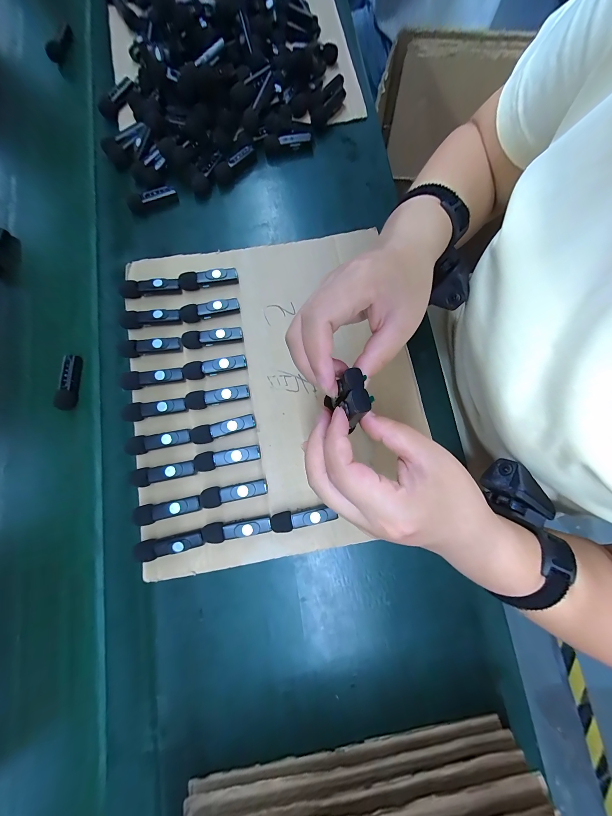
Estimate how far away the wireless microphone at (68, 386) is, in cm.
33.4
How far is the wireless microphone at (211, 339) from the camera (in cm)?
30.8
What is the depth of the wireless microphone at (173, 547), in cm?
26.8
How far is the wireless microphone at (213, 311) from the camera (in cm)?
31.5
